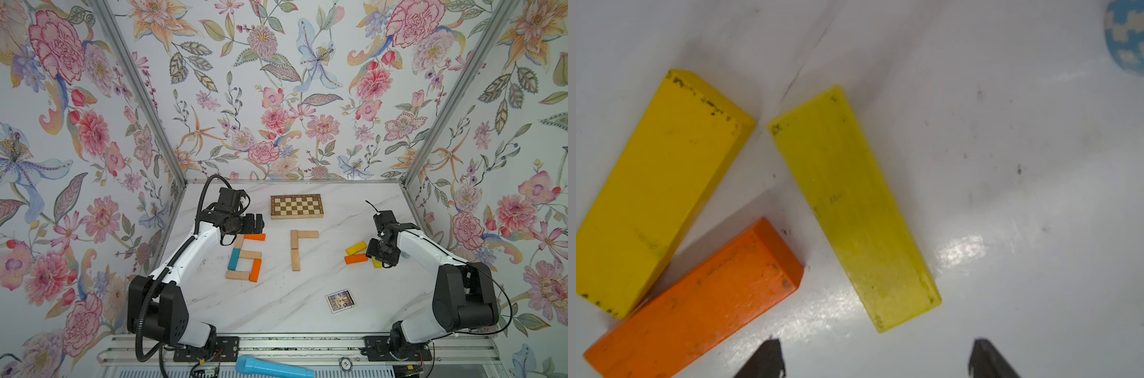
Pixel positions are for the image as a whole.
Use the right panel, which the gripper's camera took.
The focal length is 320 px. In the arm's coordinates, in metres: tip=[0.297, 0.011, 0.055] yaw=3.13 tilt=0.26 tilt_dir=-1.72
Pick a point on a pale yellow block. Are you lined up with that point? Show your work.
Pale yellow block: pixel (853, 208)
Where the gripper would land: (873, 307)
Error right in the image ≈ -0.007 m
Error up in the image ≈ 0.037 m
Image right, in the arm's axes = (cos(yaw), sin(yaw)) = (cos(3.13), sin(3.13)) = (-1.000, 0.012)
Image up, in the arm's axes = (-sin(yaw), cos(yaw)) = (-0.012, -1.000)
Move = error right × image right + error up × image up = -0.007 × (-1.000, 0.012) + 0.037 × (-0.012, -1.000) = (0.007, -0.037) m
Goal = tip + move = (0.297, 0.011) + (0.007, -0.037) = (0.304, -0.026) m
Distance to move = √(0.007² + (-0.037)²) = 0.038 m
Lined up (within 0.02 m)? 0.038 ≥ 0.02, so no
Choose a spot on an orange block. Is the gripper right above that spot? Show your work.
Orange block: pixel (695, 306)
Where the gripper would land: (873, 307)
Error right in the image ≈ -0.069 m
Error up in the image ≈ -0.001 m
Image right, in the arm's axes = (cos(yaw), sin(yaw)) = (cos(3.13), sin(3.13)) = (-1.000, 0.012)
Image up, in the arm's axes = (-sin(yaw), cos(yaw)) = (-0.012, -1.000)
Move = error right × image right + error up × image up = -0.069 × (-1.000, 0.012) + (-0.001) × (-0.012, -1.000) = (0.069, 0.000) m
Goal = tip + move = (0.297, 0.011) + (0.069, 0.000) = (0.366, 0.011) m
Distance to move = √(0.069² + 0.000²) = 0.069 m
Lined up (within 0.02 m)? 0.069 ≥ 0.02, so no
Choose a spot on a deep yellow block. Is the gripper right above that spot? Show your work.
Deep yellow block: pixel (651, 194)
Where the gripper would land: (873, 307)
Error right in the image ≈ -0.079 m
Error up in the image ≈ 0.042 m
Image right, in the arm's axes = (cos(yaw), sin(yaw)) = (cos(3.13), sin(3.13)) = (-1.000, 0.012)
Image up, in the arm's axes = (-sin(yaw), cos(yaw)) = (-0.012, -1.000)
Move = error right × image right + error up × image up = -0.079 × (-1.000, 0.012) + 0.042 × (-0.012, -1.000) = (0.078, -0.043) m
Goal = tip + move = (0.297, 0.011) + (0.078, -0.043) = (0.375, -0.032) m
Distance to move = √(0.078² + (-0.043)²) = 0.089 m
Lined up (within 0.02 m)? 0.089 ≥ 0.02, so no
